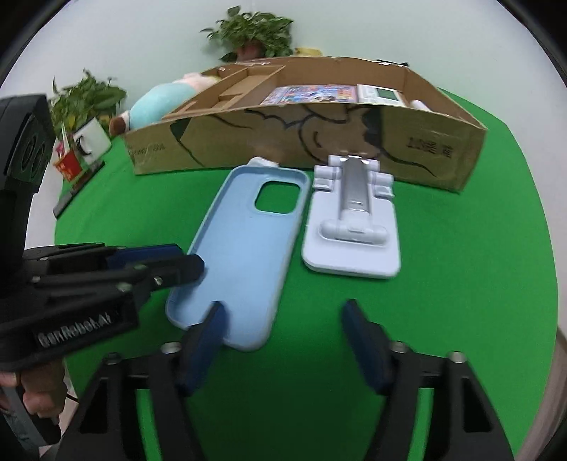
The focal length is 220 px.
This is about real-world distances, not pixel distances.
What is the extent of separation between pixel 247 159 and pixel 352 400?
0.244m

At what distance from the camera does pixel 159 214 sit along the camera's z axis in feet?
0.686

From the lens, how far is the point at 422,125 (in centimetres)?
15.1

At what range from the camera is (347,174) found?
0.173 m

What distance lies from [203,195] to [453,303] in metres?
0.250

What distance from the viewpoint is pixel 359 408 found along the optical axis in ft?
0.324

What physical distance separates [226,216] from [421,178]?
20.5cm

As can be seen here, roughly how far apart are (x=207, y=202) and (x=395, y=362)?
206mm

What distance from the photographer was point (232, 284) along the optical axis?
0.152 m

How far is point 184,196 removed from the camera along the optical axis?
0.219 meters

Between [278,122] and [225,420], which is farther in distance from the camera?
[278,122]

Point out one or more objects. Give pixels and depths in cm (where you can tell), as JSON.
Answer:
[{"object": "table", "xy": [478, 319]}, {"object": "white folded phone stand", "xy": [354, 227], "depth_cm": 14.7}, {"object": "light blue phone case", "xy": [244, 248], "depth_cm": 16.9}]

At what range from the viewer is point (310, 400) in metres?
0.106

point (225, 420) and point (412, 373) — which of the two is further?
point (225, 420)

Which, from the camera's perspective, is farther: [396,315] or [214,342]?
[396,315]

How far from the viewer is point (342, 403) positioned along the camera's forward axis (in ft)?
0.337

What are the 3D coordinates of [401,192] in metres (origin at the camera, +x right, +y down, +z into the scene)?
(0.116, -0.055, 0.191)

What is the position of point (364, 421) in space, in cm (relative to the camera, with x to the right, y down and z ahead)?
(4.8, 10.4, 9.3)
